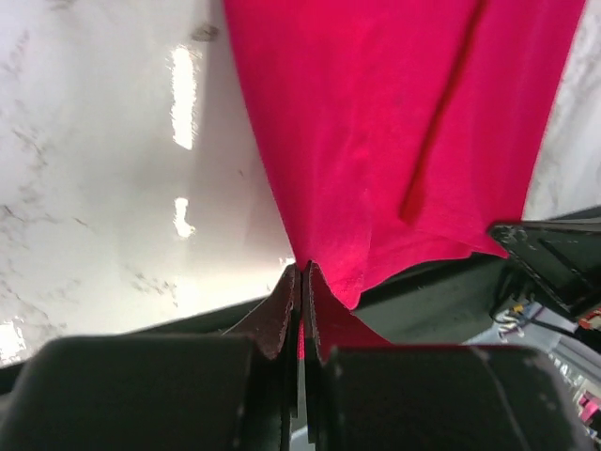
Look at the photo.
Give me the range from the camera to the spot at (245, 54). Answer in centimetres.
Answer:
~15.1 centimetres
Please determine how far apart the spot at (6, 361) and the spot at (429, 93) are. Answer in centimetres.
Answer:
~25.5 centimetres
What is the distance between the camera and the spot at (6, 361), in centimetres?
Answer:
~15.5 centimetres
What's the z-distance of the spot at (248, 216) from the camera, in centimetres?
Answer:
~19.1 centimetres
the spot at (429, 93) vs the spot at (458, 334), which is further away
Answer:
the spot at (458, 334)
What's the depth of the spot at (563, 82) in this frame, in centimetres?
Answer:
~30.7 centimetres
Let me know the depth of the spot at (345, 170). Answer in centimetres.
Answer:
~20.7 centimetres
